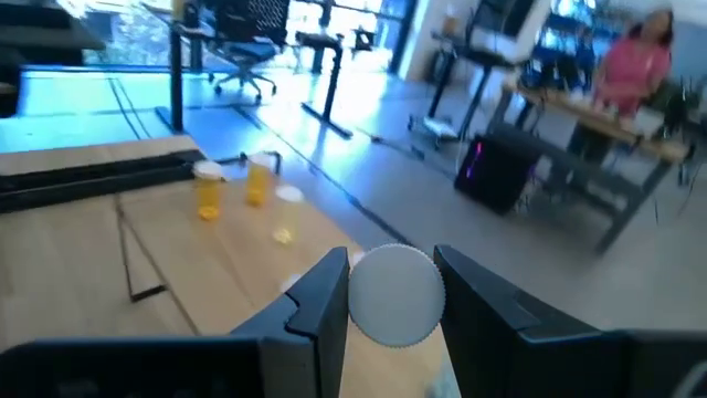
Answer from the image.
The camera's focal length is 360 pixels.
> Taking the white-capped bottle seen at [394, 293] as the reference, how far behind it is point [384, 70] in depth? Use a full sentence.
The front-to-back separation from the white-capped bottle seen at [394, 293] back to point [384, 70] is 5.22 meters.
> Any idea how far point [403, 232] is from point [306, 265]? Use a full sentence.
The segment joining point [403, 232] and point [306, 265] has a length of 1.90 meters.
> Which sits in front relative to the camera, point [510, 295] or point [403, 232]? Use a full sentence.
When point [510, 295] and point [403, 232] are compared by distance to the camera, the closer is point [510, 295].
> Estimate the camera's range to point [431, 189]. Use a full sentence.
Relative to the camera, point [431, 189] sits at a depth of 2.82 meters.
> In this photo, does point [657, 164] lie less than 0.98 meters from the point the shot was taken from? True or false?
False.
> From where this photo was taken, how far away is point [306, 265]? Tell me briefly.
Point [306, 265] has a depth from the camera of 0.37 meters.
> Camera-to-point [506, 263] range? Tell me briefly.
The range from the camera to point [506, 263] is 2.23 meters.
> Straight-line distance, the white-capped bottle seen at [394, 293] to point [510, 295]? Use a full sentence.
The white-capped bottle seen at [394, 293] and point [510, 295] sit about 0.03 meters from each other.
